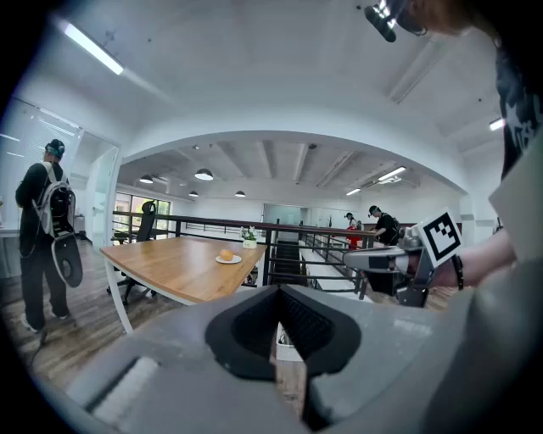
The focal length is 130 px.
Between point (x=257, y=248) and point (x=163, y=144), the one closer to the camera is point (x=257, y=248).
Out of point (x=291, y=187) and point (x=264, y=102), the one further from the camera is point (x=291, y=187).
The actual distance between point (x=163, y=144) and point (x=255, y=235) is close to 7.5 feet.
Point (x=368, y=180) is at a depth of 14.6 feet.
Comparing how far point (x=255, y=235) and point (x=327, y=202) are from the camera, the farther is point (x=327, y=202).
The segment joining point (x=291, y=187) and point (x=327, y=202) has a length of 6.1 feet.
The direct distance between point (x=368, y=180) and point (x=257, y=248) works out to 18.2 feet.
